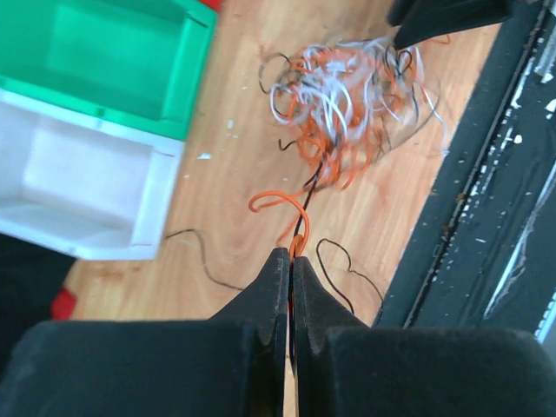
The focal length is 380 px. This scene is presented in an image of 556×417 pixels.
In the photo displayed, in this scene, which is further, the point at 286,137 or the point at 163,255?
the point at 163,255

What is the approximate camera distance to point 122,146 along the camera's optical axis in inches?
15.59

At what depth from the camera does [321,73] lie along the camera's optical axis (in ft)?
1.13

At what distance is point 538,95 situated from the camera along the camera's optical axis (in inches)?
13.75

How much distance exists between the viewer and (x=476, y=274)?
37.3cm

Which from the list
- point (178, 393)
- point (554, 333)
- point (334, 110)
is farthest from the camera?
point (554, 333)

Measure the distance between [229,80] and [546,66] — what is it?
0.31 meters

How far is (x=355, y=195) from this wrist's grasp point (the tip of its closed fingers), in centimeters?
24.2

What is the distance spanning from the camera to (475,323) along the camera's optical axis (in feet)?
1.23

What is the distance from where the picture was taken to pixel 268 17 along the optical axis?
368 mm

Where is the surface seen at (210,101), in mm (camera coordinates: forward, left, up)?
(383, 68, 108)

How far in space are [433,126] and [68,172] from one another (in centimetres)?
38.0

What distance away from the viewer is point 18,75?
1.187 feet

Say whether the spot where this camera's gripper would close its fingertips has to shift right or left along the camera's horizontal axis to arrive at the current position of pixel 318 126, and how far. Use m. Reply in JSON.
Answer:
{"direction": "right", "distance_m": 0.033}

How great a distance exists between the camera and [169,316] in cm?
41.3

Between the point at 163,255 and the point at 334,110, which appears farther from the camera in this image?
the point at 163,255

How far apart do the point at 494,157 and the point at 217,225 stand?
288 mm

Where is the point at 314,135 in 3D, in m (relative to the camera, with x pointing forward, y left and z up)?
(0.369, -0.037, 0.072)

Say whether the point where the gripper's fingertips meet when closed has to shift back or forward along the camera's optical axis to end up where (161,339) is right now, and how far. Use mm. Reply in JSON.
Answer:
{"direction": "back", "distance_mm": 115}

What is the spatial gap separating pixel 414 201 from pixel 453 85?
0.386 ft

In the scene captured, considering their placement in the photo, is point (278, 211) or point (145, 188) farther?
point (278, 211)

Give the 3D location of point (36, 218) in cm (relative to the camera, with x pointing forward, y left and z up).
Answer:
(36.4, 23.0, -0.9)

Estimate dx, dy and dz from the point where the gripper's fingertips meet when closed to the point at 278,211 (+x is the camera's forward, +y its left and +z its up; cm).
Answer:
(23.9, 0.5, 1.7)

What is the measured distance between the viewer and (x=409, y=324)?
1.280 feet

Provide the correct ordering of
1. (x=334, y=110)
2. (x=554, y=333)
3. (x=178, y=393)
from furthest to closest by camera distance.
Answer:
(x=554, y=333)
(x=334, y=110)
(x=178, y=393)

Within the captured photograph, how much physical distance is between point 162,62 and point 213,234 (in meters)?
0.18

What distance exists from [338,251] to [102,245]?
0.23 m
